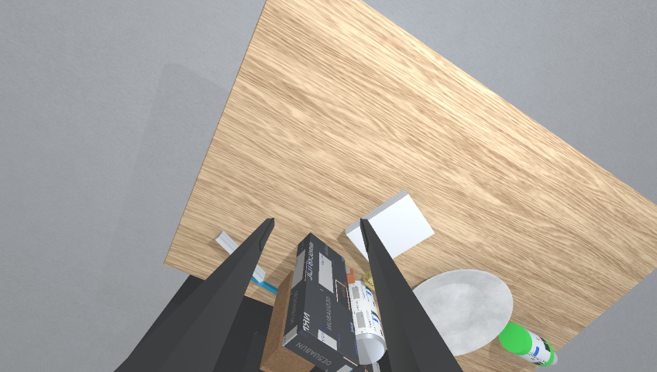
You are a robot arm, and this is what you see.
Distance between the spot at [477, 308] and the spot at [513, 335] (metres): 0.09 metres
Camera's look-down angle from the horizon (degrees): 70 degrees
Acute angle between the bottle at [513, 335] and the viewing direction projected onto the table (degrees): 53 degrees
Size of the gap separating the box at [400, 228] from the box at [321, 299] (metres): 0.04 metres
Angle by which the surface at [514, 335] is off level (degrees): 90 degrees
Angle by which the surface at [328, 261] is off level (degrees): 90 degrees
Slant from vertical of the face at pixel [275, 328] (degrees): 0 degrees
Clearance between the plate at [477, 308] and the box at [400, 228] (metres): 0.09 metres
